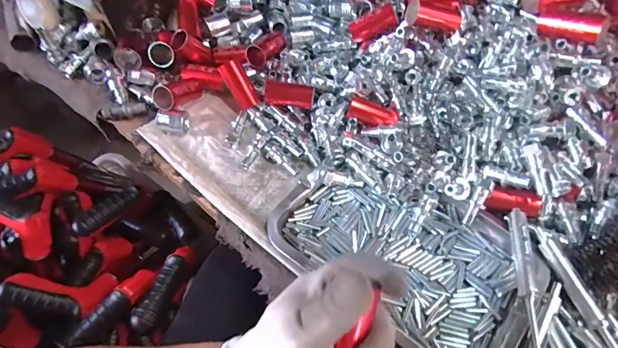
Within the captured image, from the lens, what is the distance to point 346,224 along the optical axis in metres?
0.412

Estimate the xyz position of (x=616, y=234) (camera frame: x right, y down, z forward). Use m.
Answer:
(0.312, 0.061, 0.373)

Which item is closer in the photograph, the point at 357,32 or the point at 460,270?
the point at 460,270

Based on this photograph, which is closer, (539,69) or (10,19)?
(539,69)

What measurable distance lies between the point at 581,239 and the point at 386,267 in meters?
0.266

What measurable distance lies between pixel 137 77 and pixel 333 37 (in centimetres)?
26.6

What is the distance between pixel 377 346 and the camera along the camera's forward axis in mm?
243

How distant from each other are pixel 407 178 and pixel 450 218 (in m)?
0.068

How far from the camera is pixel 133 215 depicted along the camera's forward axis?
65.4 centimetres

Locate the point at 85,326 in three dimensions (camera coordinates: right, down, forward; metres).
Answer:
(-0.299, 0.203, 0.500)

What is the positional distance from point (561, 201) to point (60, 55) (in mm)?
658

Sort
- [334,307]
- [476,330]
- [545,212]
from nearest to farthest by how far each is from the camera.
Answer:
[334,307]
[476,330]
[545,212]

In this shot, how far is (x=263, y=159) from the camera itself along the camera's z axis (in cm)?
46.1

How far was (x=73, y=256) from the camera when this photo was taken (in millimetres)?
638

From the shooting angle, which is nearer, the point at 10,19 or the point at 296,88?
the point at 296,88

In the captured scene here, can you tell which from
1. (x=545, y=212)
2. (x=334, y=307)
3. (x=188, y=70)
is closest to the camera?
(x=334, y=307)

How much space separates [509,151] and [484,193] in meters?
0.053

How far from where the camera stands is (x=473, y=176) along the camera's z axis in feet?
1.344

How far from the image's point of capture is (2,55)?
585 mm

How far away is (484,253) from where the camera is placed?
40.2cm

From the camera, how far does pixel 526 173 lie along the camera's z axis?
1.259 ft

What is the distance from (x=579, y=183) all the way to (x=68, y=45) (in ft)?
2.140

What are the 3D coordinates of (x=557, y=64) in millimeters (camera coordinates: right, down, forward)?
(273, -120, 405)
